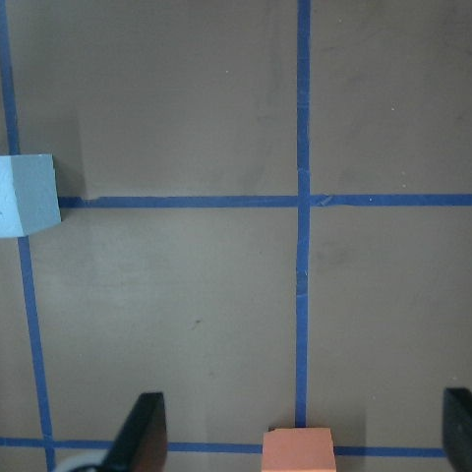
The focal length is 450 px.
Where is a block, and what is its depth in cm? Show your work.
Location: (4, 197)
Edges: (2, 156), (6, 236)
Size in pixels = √((6 - 2)² + (236 - 156)²) = 80 px
Real size ≈ 5.9 cm
Distance from the camera = focal length · real size / size in pixels = 450 · 5.9 / 80 = 33.2 cm
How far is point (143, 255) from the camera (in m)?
0.399
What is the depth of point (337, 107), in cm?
36.5
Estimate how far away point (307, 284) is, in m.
0.398
